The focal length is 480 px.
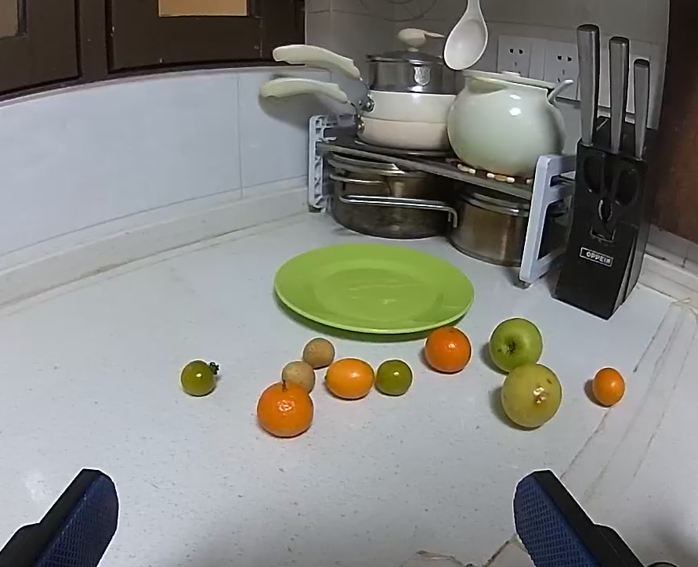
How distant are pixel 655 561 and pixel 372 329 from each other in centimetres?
31.3

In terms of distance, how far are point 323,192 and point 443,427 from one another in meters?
0.534

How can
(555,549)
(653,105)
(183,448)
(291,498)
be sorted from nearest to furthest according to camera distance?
(555,549), (291,498), (183,448), (653,105)

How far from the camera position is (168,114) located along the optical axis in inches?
23.77

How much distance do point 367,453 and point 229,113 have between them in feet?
1.781

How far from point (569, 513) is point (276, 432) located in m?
0.270

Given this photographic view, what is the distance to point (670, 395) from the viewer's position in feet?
1.296

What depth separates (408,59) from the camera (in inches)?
25.70

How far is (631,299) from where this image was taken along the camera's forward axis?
58.9cm

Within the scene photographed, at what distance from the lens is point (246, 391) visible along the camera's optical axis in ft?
1.250

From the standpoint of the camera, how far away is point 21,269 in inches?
19.85

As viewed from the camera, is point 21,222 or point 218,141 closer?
point 21,222

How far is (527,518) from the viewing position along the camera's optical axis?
0.096 meters

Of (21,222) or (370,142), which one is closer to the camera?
(21,222)

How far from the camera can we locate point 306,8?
76.0 centimetres

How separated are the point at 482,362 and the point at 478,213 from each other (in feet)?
0.899

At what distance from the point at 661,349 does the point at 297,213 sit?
0.590 meters

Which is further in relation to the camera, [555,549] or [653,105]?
[653,105]

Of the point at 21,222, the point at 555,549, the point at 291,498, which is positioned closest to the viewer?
the point at 555,549

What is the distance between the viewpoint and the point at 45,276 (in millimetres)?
530

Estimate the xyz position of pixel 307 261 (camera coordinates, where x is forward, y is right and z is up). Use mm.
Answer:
(588, -50, 26)

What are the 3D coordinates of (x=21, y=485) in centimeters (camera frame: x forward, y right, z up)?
(26.2, -23.1, -13.8)

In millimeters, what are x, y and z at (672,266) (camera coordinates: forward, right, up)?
(601, 479, 39)
